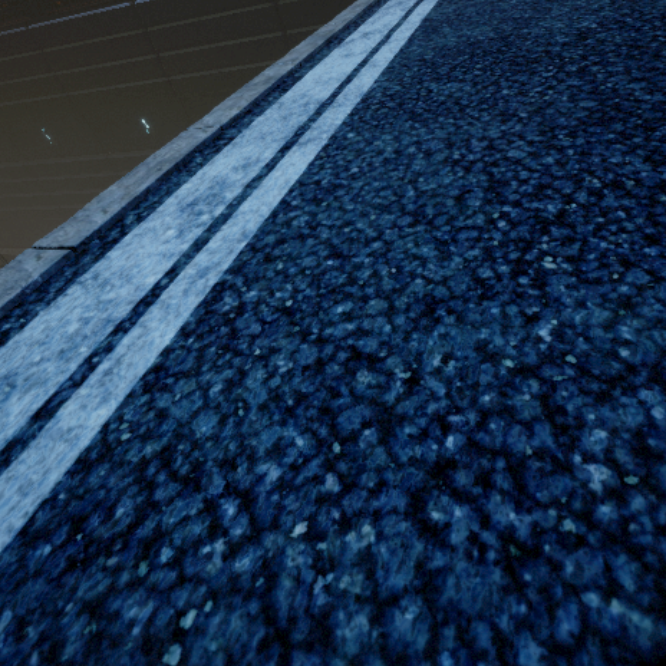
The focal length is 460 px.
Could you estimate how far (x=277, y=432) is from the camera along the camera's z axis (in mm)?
1101

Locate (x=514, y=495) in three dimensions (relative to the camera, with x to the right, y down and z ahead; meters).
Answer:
(0.34, 0.30, 0.85)

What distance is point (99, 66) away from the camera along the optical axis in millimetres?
19879

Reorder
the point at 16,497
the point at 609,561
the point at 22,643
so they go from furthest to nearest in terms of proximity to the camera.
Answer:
the point at 16,497, the point at 22,643, the point at 609,561

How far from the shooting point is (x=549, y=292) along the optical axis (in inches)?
45.9

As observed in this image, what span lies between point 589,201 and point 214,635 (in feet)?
4.85

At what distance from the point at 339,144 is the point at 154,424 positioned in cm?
159

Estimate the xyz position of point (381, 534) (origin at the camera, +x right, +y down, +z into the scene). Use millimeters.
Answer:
(93, 364, 878)

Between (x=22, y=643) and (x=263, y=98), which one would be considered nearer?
(x=22, y=643)

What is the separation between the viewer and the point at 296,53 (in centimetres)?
375

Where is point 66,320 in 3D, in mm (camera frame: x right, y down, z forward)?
(-910, -53, 1680)

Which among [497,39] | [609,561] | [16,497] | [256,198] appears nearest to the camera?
[609,561]

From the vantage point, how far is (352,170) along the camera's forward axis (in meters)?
1.96

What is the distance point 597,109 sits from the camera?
179cm

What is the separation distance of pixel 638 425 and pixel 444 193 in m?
1.06

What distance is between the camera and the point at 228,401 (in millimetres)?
1211

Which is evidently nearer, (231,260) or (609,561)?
(609,561)

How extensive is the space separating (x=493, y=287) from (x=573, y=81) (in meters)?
1.58

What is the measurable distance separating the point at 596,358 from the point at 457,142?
50.1 inches

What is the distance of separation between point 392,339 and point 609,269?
0.61 m

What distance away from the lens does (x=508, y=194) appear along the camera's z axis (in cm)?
152

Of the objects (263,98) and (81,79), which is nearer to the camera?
(263,98)

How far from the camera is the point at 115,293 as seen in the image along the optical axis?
1726mm
